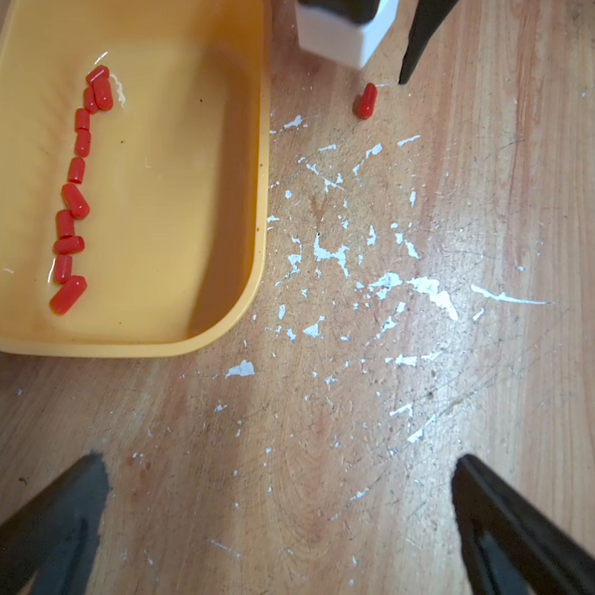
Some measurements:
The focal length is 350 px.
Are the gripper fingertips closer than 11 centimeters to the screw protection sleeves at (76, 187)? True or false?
False

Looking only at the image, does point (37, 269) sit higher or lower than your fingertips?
Higher

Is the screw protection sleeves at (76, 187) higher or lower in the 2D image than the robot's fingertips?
Higher

